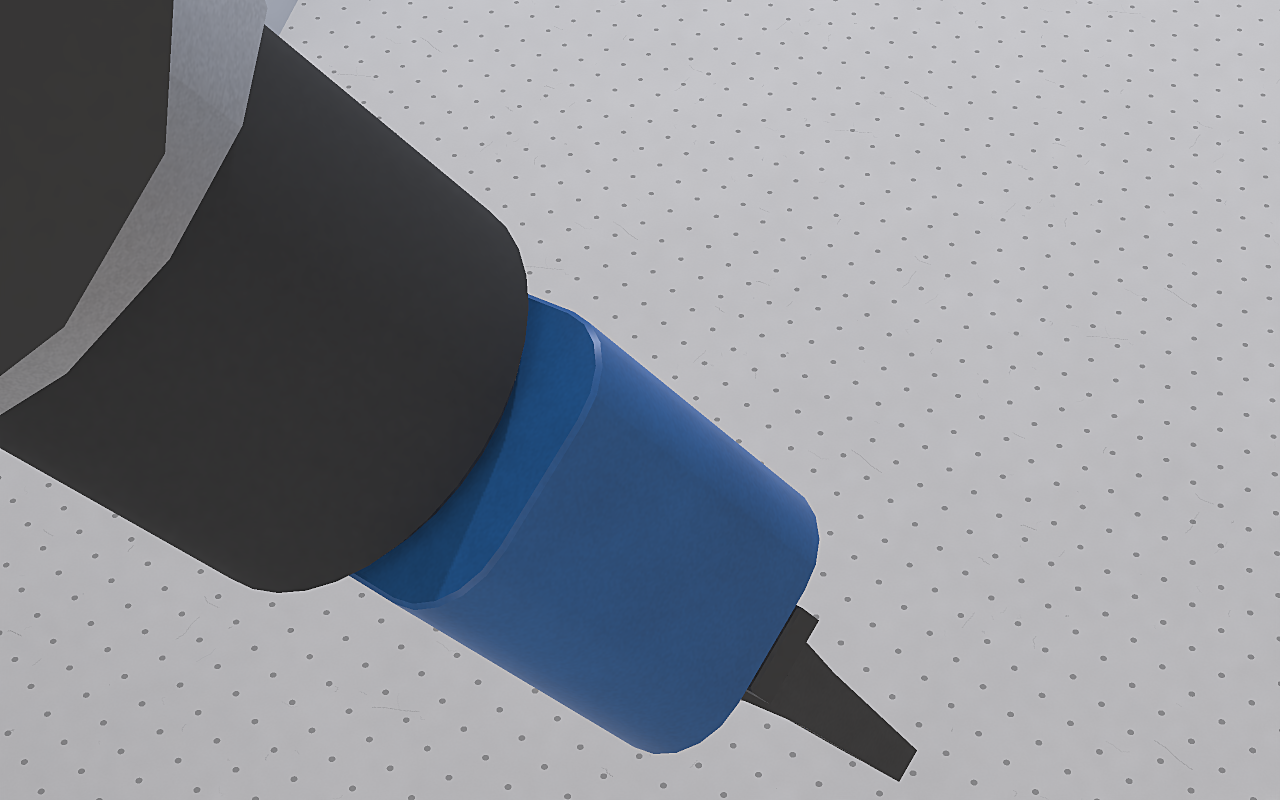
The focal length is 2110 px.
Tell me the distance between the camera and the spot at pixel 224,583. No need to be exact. 731 mm.
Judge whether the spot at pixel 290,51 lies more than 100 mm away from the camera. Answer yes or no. Yes.
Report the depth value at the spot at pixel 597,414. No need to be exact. 289 mm.
